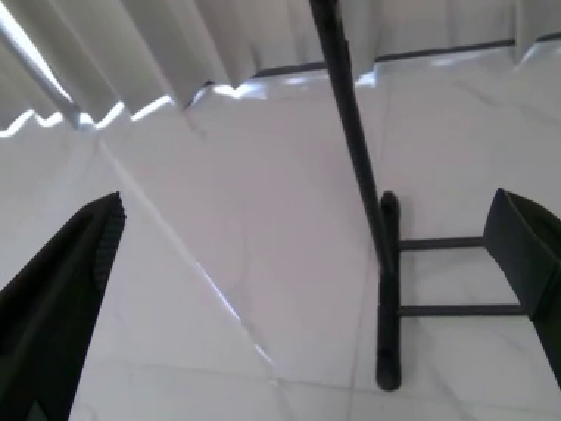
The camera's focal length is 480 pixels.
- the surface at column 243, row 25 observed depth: 1335 millimetres
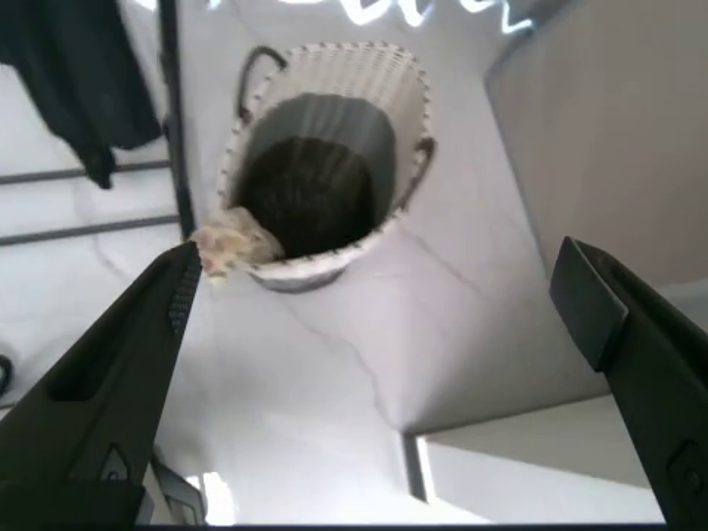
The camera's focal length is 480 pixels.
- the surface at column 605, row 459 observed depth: 671 millimetres
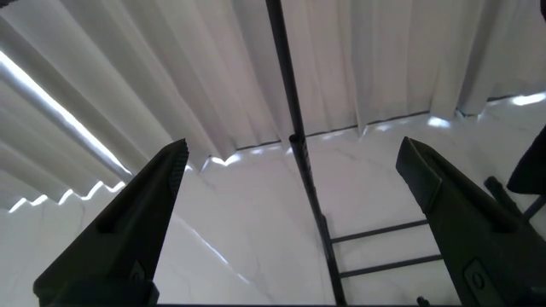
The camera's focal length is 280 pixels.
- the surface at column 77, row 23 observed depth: 937 millimetres
